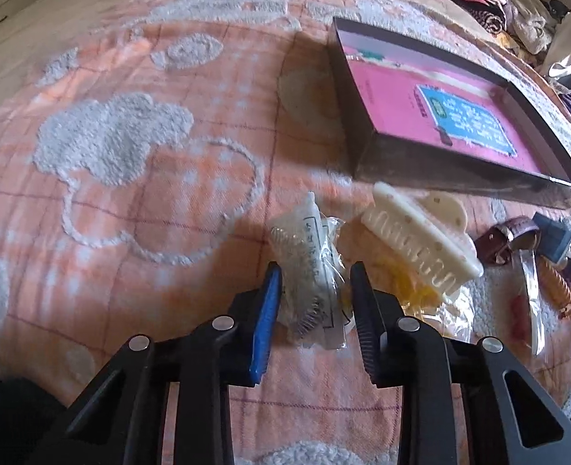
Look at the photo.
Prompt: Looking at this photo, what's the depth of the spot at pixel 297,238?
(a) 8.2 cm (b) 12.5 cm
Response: b

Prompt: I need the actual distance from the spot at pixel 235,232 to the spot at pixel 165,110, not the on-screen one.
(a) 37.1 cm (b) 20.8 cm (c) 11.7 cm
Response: c

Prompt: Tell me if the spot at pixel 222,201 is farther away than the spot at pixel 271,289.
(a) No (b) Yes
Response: b

